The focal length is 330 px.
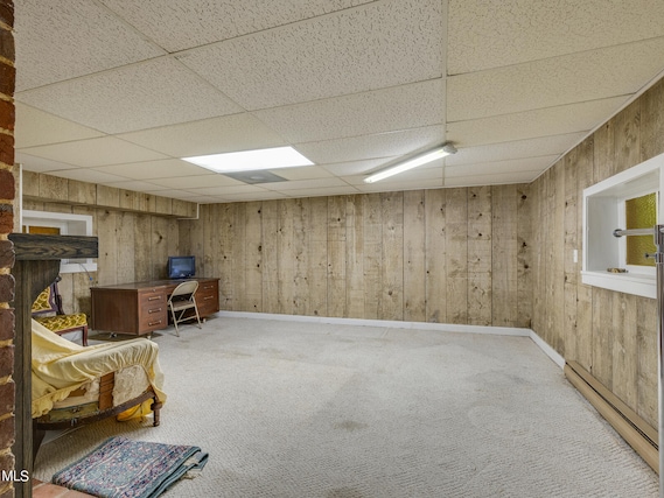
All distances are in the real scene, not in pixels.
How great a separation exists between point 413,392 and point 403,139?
83.5 inches

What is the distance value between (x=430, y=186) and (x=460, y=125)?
7.64 feet

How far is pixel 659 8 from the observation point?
47.3 inches

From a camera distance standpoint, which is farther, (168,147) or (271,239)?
(271,239)

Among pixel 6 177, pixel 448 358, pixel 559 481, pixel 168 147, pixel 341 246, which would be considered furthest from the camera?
pixel 341 246

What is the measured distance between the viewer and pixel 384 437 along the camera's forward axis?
208 centimetres

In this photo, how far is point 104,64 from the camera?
1.59 meters

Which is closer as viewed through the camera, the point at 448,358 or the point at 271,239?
the point at 448,358

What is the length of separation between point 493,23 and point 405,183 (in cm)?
320

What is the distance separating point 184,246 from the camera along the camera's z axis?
644cm

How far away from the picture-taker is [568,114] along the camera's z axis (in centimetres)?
218

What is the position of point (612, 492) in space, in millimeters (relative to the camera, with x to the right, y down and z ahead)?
(1384, 1204, 1562)

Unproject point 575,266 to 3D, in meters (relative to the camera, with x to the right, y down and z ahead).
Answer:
(2.22, 0.16, 2.88)

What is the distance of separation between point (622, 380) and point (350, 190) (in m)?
3.76

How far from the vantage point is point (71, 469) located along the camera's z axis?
5.94ft

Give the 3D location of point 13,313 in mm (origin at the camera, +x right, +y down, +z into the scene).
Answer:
(-901, 182, 952)

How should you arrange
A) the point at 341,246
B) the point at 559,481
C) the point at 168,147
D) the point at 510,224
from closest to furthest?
the point at 559,481 < the point at 168,147 < the point at 510,224 < the point at 341,246

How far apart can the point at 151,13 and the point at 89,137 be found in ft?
6.00

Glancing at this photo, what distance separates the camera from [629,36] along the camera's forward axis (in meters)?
1.36

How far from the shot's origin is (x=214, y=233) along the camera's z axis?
6203 mm

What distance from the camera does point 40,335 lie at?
2.09 meters

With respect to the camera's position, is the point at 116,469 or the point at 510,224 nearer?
the point at 116,469

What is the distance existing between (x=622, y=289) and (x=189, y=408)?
125 inches
